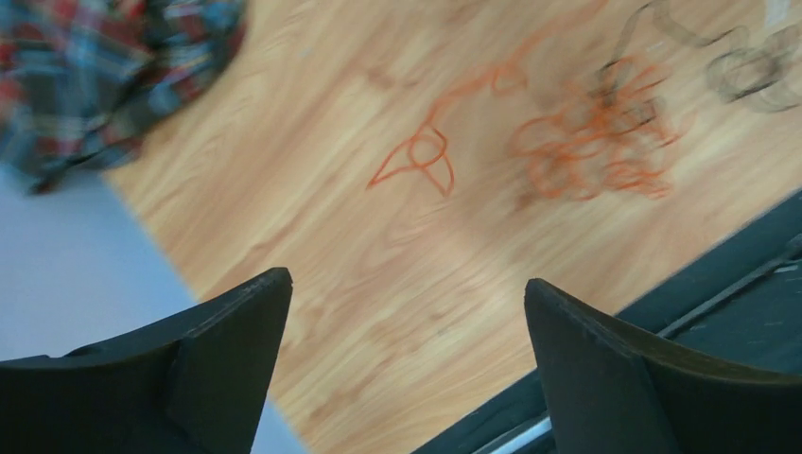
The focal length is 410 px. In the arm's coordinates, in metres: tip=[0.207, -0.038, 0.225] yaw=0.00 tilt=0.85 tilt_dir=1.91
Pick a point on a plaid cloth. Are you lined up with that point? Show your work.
Plaid cloth: pixel (107, 61)
Going straight down, the gripper lands at: (498, 235)
Gap right in the picture: about -0.374 m
Gap up in the picture: about 0.160 m
Picture right, in the arm's axes = (cos(yaw), sin(yaw)) = (cos(0.00), sin(0.00)) = (1.000, 0.000)
Picture up, in the arm's axes = (-sin(yaw), cos(yaw)) = (0.000, 1.000)
Move = gap right * picture right + gap up * picture up = -0.374 * (1.000, 0.000) + 0.160 * (0.000, 1.000) = (-0.374, 0.160) m
New position = tip + move = (0.207, -0.038) + (-0.374, 0.160) = (-0.167, 0.122) m
Length of the move = sqrt((-0.374)^2 + 0.160^2) = 0.407 m
Lined up (within 0.02 m)? 0.407 >= 0.02, so no
